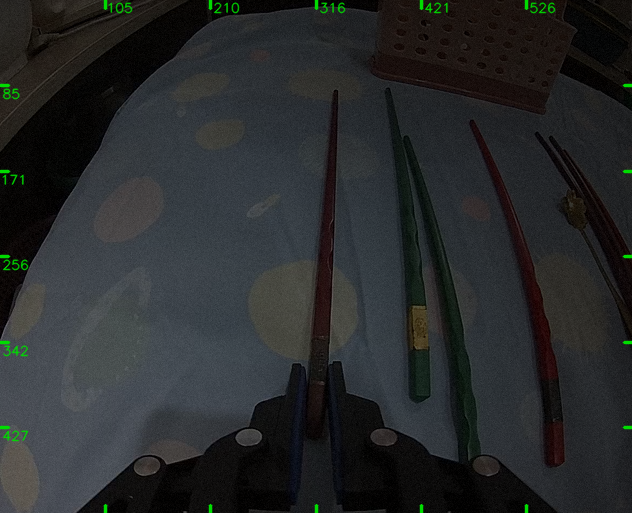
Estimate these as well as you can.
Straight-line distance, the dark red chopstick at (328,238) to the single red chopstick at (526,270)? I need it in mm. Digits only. 106
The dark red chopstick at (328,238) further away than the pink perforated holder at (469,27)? nope
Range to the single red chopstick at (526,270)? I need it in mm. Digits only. 151
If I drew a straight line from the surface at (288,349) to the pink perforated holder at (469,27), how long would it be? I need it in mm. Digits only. 283
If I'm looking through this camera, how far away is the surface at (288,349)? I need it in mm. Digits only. 128
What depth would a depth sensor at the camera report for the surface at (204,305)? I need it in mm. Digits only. 138
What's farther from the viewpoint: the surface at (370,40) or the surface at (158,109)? surface at (370,40)
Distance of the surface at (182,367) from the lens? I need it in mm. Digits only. 121
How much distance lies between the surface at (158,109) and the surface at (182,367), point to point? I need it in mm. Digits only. 218
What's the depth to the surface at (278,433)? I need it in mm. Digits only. 76
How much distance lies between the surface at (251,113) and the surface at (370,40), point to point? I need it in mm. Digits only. 210
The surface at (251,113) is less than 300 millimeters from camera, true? yep
